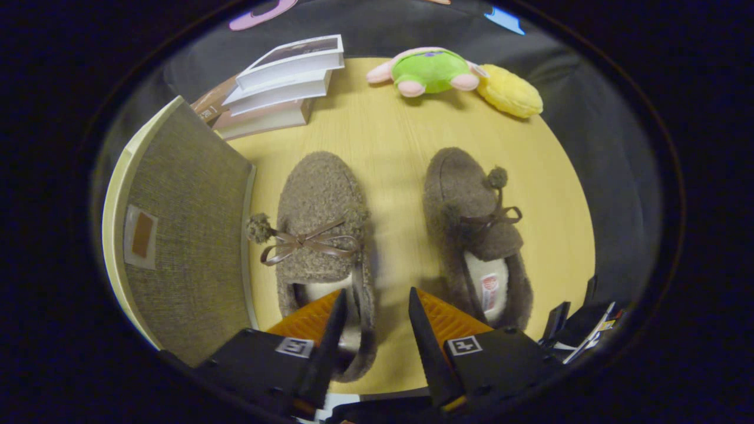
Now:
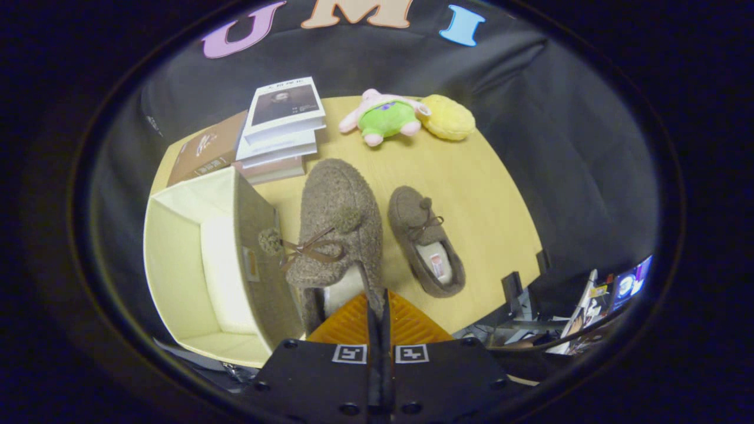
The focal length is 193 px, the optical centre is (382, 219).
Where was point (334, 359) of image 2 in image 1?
on the gripper
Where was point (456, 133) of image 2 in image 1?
[522, 106]
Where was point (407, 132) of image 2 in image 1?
[461, 84]
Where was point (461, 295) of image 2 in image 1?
hidden
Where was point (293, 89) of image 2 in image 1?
[315, 41]
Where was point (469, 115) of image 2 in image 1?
[535, 92]
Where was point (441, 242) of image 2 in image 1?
[506, 258]
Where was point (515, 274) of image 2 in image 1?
[565, 305]
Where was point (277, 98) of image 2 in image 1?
[293, 48]
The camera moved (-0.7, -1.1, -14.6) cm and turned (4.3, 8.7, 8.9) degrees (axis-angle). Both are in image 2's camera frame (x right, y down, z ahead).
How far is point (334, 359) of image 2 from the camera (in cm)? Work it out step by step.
Match in image 1: it moves with the camera, so can't triangulate
Depth ≈ 5.5 cm
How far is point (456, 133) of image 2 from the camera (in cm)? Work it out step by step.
Match in image 1: (522, 106)
Lens distortion: too large to triangulate
Depth ≈ 44.0 cm
